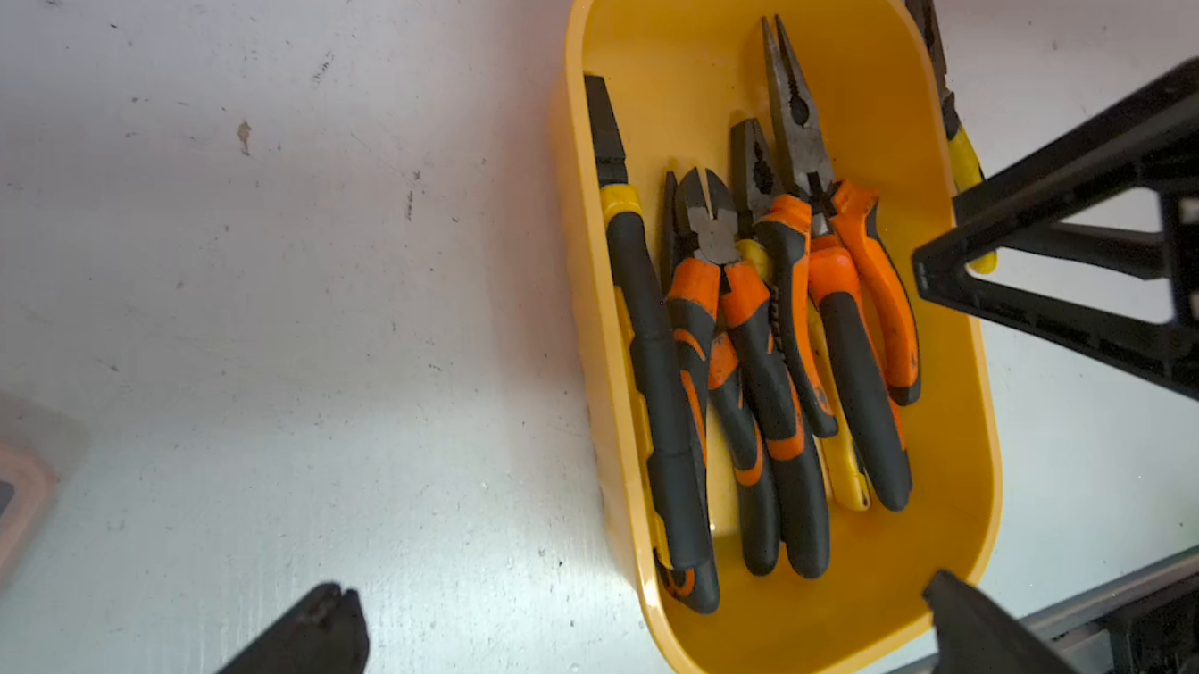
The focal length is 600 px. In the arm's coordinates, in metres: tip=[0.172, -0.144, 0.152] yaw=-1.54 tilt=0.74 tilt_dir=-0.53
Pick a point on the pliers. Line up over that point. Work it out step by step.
Pliers: at (816, 230)
Spot straight below the gripper: (468, 476)
Gap right in the image: about 0.140 m
Gap up in the image: about 0.093 m
Image right, in the arm's axes = (cos(yaw), sin(yaw)) = (cos(-1.54), sin(-1.54)) = (0.031, -1.000)
Image up, in the arm's axes = (-sin(yaw), cos(yaw)) = (1.000, 0.031)
Move = gap right * image right + gap up * image up = 0.140 * (0.031, -1.000) + 0.093 * (1.000, 0.031) = (0.097, -0.137) m
Goal = tip + move = (0.172, -0.144) + (0.097, -0.137) = (0.269, -0.281) m
Distance to move = sqrt(0.097^2 + (-0.137)^2) = 0.168 m
Lined up already (within 0.02 m)? 0.168 >= 0.02, so no
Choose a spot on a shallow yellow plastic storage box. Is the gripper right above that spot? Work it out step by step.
Shallow yellow plastic storage box: at (673, 0)
Spot straight below the gripper: (468, 476)
Gap right in the image: about 0.064 m
Gap up in the image: about 0.170 m
Image right, in the arm's axes = (cos(yaw), sin(yaw)) = (cos(-1.54), sin(-1.54)) = (0.031, -1.000)
Image up, in the arm's axes = (-sin(yaw), cos(yaw)) = (1.000, 0.031)
Move = gap right * image right + gap up * image up = 0.064 * (0.031, -1.000) + 0.170 * (1.000, 0.031) = (0.172, -0.059) m
Goal = tip + move = (0.172, -0.144) + (0.172, -0.059) = (0.344, -0.203) m
Distance to move = sqrt(0.172^2 + (-0.059)^2) = 0.182 m
Lined up (within 0.02 m)? 0.182 >= 0.02, so no
